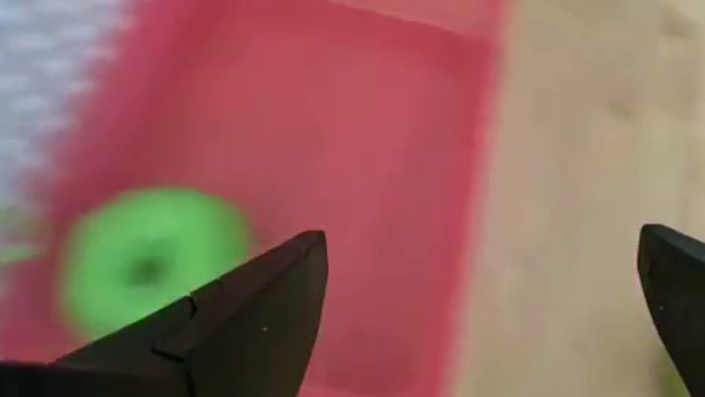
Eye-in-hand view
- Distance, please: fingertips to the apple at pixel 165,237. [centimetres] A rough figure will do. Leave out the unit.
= 16
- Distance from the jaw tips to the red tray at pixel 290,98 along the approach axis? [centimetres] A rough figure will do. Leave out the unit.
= 22
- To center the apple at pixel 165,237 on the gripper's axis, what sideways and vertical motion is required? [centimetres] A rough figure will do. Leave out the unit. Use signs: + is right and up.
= [-12, -5]
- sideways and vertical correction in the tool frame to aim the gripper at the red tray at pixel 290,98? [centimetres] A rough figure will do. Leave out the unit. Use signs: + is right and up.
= [-10, -2]
